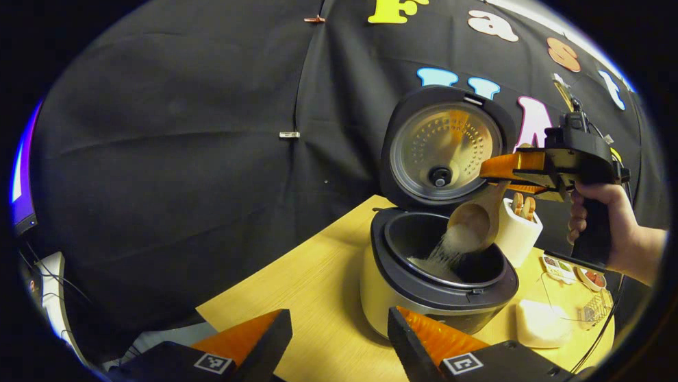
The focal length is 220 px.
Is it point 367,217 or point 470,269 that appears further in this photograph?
point 367,217

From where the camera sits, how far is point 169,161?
515mm

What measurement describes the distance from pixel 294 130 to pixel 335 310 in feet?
2.81

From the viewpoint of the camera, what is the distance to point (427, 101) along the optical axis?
0.28 metres

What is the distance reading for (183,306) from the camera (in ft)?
1.95

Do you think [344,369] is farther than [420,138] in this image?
No

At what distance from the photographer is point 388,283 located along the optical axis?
0.736 feet

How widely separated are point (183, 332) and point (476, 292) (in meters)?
1.10

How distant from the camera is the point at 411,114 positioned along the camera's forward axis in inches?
11.90

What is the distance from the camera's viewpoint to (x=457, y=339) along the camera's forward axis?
0.248 ft

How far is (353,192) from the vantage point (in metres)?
0.99

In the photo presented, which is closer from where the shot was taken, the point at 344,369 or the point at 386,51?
the point at 344,369

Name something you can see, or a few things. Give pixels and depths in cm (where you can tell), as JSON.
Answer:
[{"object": "lid", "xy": [446, 147], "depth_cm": 34.5}, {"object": "rice cooker", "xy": [440, 273]}, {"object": "table", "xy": [313, 304], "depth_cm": 32.2}, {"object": "wooden spoon", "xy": [474, 219]}, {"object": "chopstick holder", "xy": [518, 232], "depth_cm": 42.9}]

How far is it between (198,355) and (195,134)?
711mm

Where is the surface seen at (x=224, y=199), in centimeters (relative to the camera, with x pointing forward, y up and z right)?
(73.6, -2.7, -42.3)

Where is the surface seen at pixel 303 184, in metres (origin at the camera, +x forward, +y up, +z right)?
(1.021, 0.035, -0.166)

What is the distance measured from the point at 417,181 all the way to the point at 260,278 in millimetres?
359

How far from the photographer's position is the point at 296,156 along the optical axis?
0.99m
